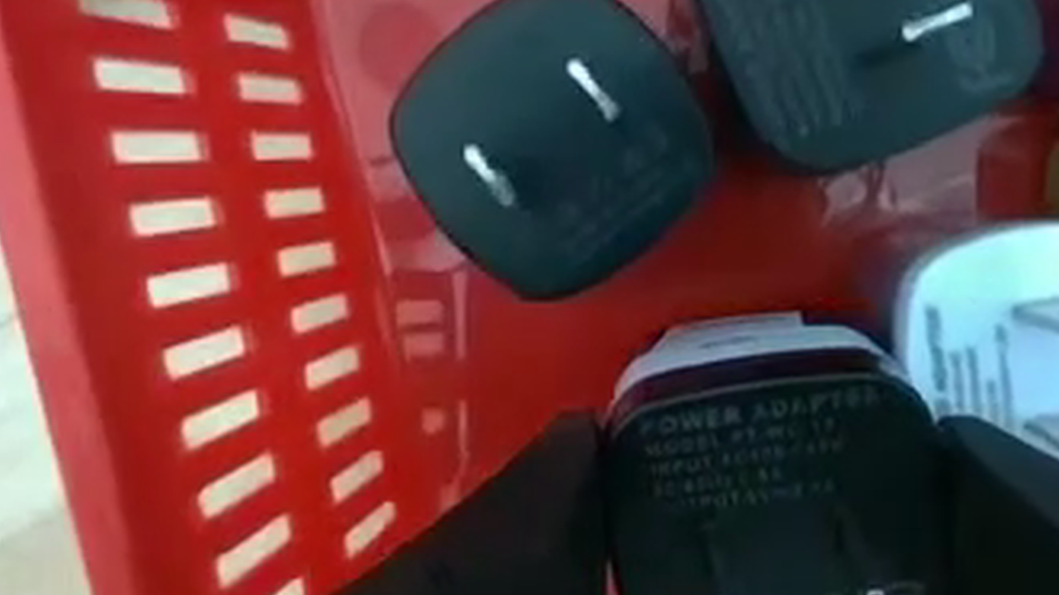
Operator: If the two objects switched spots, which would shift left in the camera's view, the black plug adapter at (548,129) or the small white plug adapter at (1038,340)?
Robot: the small white plug adapter
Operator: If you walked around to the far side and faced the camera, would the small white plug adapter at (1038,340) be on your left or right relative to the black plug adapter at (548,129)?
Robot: left
